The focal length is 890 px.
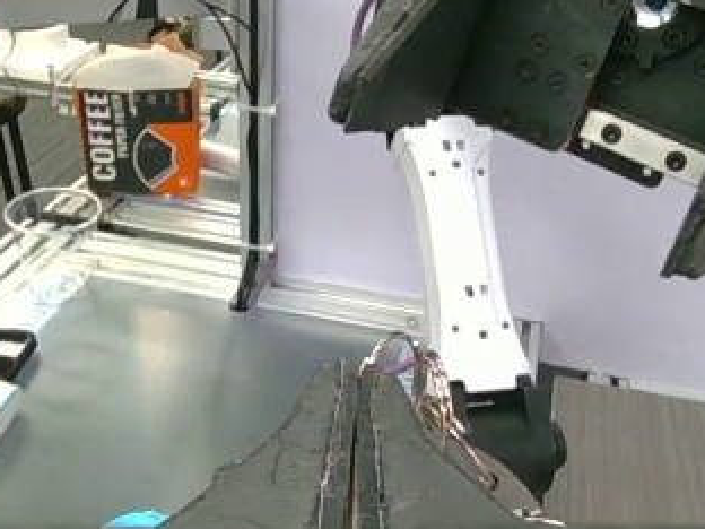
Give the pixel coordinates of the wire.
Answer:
(441, 403)

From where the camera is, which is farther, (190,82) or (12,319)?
(190,82)

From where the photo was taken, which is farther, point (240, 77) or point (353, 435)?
point (240, 77)

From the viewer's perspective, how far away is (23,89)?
1.337 m

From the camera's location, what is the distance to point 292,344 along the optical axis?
0.837 meters

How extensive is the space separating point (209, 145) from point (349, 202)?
325mm

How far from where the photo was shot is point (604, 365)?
90.0 centimetres

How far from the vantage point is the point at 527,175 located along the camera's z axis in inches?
32.05

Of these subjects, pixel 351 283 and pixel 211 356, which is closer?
pixel 211 356

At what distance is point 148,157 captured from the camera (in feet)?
3.459

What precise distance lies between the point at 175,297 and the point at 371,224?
0.211 m

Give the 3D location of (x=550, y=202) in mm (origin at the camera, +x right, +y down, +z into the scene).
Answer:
(184, -58, 823)

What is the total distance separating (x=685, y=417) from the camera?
2.557ft

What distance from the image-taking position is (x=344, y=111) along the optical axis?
0.636 feet

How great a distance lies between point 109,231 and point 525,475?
2.043ft

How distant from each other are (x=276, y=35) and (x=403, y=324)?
29.9cm

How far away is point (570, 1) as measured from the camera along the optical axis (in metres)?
0.244

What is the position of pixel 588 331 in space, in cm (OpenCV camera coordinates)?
(23.8, 6.7, 88.6)
